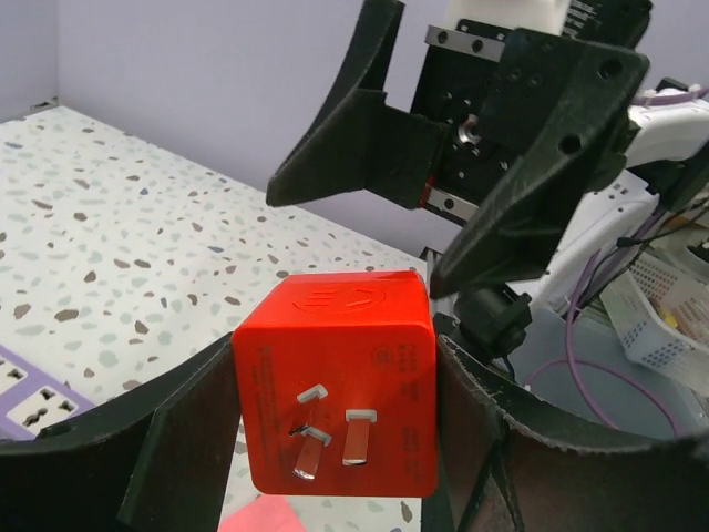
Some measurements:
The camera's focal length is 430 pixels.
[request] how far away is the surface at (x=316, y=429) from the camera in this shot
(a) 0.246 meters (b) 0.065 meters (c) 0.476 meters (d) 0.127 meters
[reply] d
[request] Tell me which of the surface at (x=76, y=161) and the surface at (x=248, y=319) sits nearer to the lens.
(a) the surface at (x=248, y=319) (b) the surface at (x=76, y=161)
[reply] a
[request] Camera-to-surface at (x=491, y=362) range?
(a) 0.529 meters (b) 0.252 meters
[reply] a
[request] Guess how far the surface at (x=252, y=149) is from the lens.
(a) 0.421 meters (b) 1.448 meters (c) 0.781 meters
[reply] c
